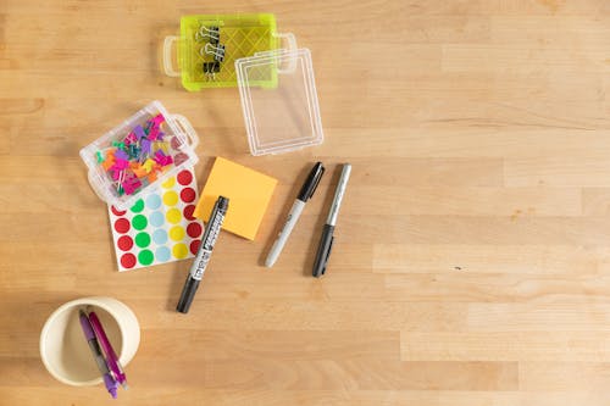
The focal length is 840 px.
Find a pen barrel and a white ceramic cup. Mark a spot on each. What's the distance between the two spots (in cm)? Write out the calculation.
Pen barrel: at (203, 255), depth ≈ 90.9 cm
White ceramic cup: at (75, 344), depth ≈ 88.0 cm
Gap in the image plane ≈ 15.9 cm
Depth gap = 90.9 - 88.0 = 2.9 cm
Straight-line distance = √(gap in the image plane² + depth gap²) = √(15.9² + 2.9²) = 16.2 cm
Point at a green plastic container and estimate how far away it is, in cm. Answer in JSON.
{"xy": [234, 49], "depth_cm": 94.3}
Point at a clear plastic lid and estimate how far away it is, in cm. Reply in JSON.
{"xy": [279, 101], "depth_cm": 93.9}
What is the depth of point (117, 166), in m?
0.916
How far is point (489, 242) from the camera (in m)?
0.936
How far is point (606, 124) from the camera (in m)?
0.946
